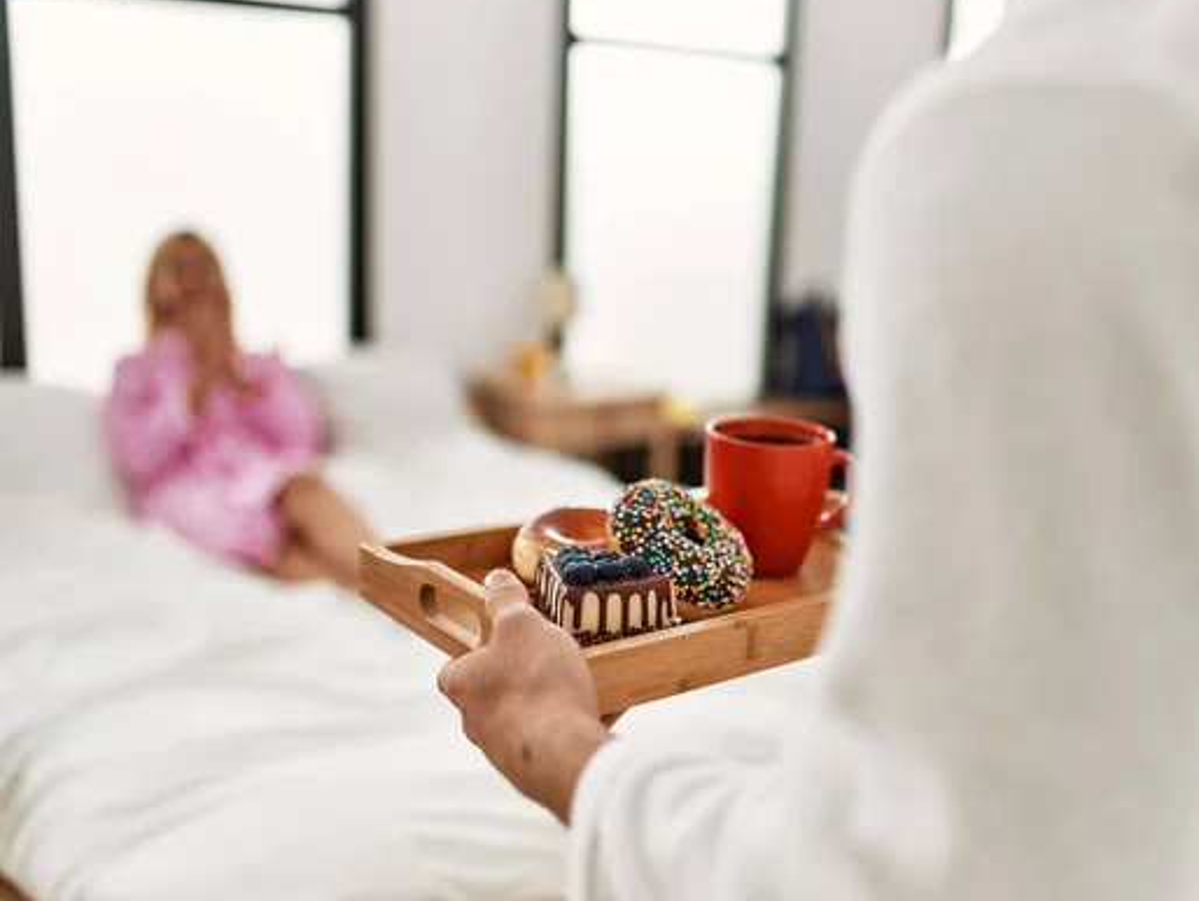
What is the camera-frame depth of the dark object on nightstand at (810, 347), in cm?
452.3
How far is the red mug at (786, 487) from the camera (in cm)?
95.4
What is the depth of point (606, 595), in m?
0.816
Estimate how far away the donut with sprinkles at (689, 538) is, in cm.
90.3
